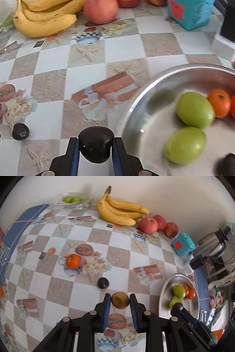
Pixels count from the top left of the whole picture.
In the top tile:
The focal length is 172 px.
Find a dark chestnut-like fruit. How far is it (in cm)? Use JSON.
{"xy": [96, 143], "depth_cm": 11.5}
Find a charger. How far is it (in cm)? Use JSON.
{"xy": [231, 26], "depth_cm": 18.4}
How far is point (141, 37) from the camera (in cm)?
28.7
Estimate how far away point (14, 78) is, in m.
0.31
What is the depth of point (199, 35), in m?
0.26
